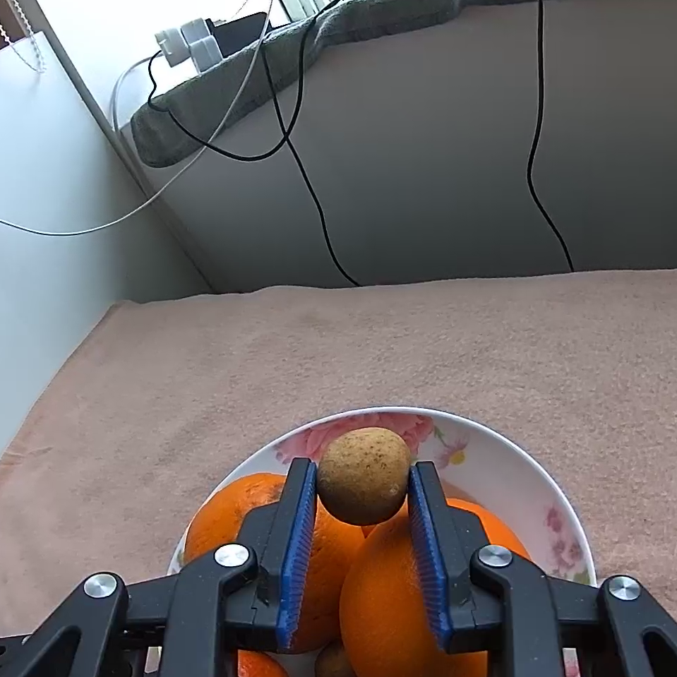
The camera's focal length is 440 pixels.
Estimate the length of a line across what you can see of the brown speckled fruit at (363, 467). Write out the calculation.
Physical span ≈ 2.8 cm
Opposite edges: (352, 525), (372, 426)
Apparent span = sqrt((372 - 352)^2 + (525 - 426)^2) = 101 px
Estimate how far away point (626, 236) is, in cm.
32.8
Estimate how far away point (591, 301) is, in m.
0.23
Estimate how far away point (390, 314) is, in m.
0.29
